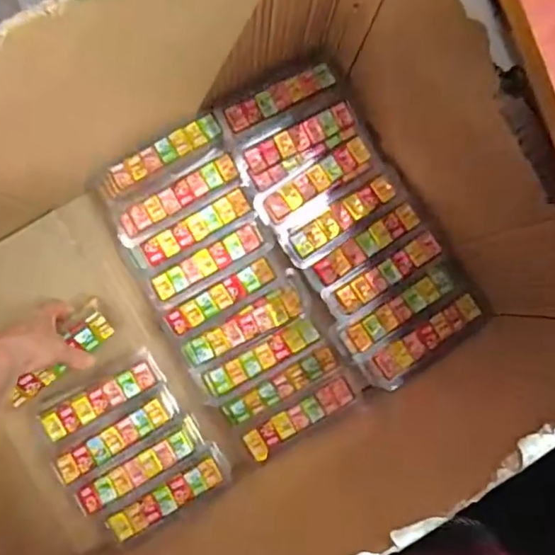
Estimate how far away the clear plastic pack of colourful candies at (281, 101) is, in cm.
56.2
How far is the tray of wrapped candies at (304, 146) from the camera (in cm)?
56.9
